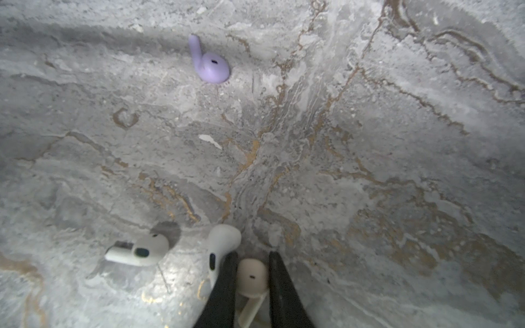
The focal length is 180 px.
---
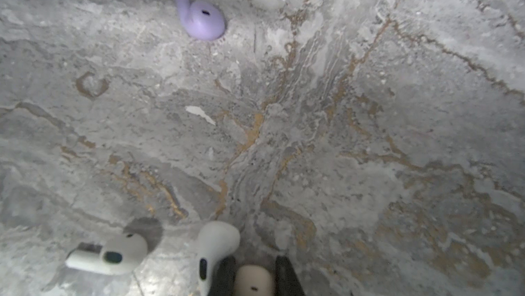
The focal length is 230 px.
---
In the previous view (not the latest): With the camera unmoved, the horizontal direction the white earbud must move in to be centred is right.
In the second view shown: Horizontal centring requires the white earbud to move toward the right.
